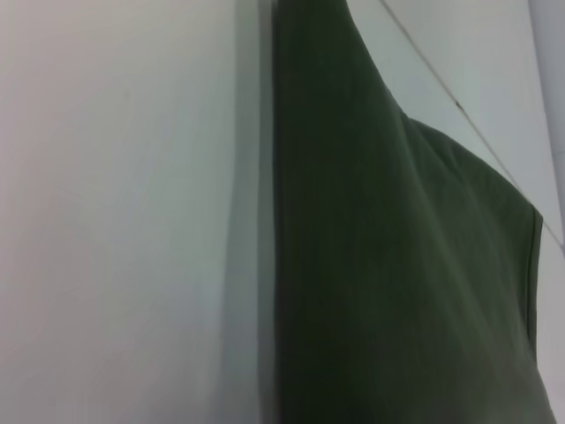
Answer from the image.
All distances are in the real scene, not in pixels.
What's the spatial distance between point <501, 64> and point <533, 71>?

0.253 m.

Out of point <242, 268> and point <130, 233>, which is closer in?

Point <130, 233>.

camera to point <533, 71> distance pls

0.871 m.

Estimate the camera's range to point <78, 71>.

0.151 m.

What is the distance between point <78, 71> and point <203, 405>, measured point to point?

0.104 m.

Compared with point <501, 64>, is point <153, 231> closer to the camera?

Yes.

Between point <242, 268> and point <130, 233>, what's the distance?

0.049 m.

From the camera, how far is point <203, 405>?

0.165 m.

